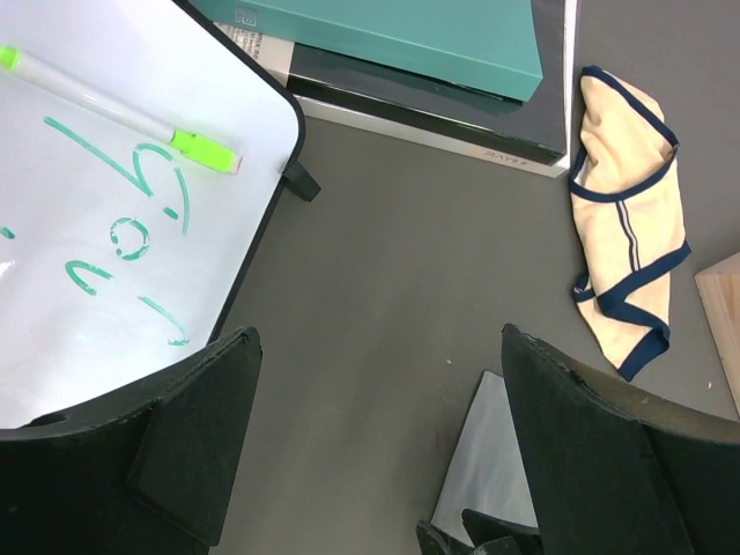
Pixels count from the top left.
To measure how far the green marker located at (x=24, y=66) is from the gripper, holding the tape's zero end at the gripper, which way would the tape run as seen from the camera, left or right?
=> Left.
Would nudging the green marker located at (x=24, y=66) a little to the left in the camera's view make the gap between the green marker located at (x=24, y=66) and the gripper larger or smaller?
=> Larger.
